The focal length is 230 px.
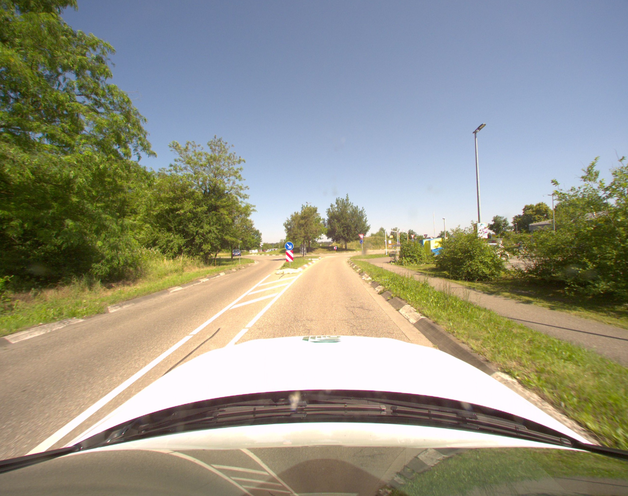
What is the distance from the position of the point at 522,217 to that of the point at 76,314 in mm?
90975

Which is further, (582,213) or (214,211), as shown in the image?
(214,211)

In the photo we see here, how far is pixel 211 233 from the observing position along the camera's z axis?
20.9 metres

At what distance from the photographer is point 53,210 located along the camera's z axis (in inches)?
329

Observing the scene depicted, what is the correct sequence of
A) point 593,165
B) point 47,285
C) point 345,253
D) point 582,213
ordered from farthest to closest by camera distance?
point 345,253
point 47,285
point 582,213
point 593,165

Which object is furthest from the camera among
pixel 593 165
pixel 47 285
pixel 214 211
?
pixel 214 211

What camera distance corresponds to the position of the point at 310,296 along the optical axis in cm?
730

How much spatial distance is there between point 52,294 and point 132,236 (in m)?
3.11

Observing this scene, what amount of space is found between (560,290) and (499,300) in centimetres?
354

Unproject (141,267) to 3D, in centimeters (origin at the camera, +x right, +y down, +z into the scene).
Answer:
(-950, 114, 1259)

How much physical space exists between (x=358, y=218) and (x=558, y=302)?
138 ft

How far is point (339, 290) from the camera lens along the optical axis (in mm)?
8282

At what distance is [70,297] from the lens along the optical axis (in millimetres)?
8225

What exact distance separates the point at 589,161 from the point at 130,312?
13.3 metres

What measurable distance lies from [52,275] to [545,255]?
20711 mm

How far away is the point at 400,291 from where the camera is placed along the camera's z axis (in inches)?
261

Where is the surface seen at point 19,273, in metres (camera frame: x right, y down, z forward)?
(-12.13, 1.06, 9.54)

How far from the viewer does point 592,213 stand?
7073 mm

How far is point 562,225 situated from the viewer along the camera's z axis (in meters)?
7.49

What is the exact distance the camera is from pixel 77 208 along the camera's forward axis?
880 centimetres

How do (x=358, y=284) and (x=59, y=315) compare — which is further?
(x=358, y=284)

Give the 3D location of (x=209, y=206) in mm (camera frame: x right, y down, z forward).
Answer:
(-10166, -3728, 21943)

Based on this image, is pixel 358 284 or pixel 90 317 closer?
pixel 90 317
